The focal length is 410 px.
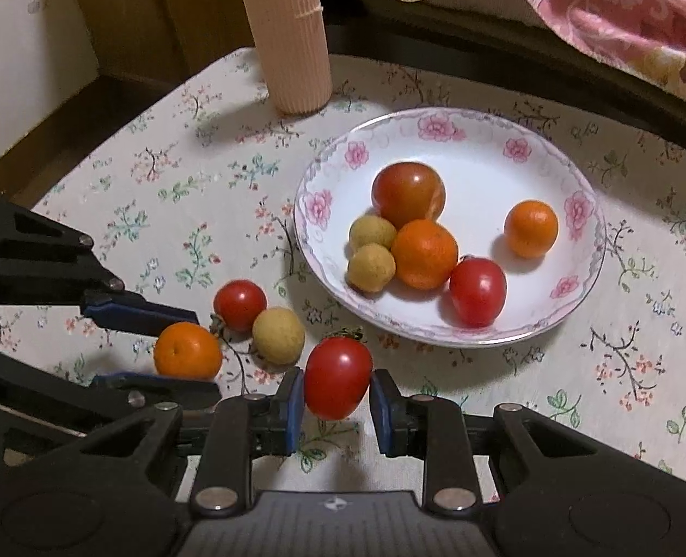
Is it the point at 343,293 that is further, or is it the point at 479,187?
the point at 479,187

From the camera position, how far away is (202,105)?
0.362 meters

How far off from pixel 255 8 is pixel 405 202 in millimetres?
192

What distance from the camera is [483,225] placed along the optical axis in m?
0.238

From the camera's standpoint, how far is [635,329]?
190 mm

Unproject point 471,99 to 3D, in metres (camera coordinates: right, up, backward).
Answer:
(0.107, 0.149, -0.304)

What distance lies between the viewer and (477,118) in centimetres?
25.9

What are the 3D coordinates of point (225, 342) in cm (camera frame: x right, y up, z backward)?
(-6.6, -3.6, -22.0)

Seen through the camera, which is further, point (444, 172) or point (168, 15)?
point (168, 15)

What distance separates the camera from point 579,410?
0.568 ft

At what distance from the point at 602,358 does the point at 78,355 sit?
0.316 metres

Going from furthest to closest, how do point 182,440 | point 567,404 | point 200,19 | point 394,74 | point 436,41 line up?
point 200,19 → point 394,74 → point 436,41 → point 567,404 → point 182,440

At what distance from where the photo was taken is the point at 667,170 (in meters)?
0.221

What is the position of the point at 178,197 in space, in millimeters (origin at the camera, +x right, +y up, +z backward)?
(-126, 62, -289)

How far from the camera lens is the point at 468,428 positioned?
0.094m

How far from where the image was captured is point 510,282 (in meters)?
0.212

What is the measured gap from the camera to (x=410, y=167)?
21.6cm

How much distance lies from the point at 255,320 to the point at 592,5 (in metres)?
0.307

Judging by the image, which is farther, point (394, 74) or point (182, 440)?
point (394, 74)

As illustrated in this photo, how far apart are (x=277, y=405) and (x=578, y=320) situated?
0.176 metres

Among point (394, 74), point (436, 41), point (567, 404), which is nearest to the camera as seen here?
point (567, 404)

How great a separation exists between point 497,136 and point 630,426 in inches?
8.00

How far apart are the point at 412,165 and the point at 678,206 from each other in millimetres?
216
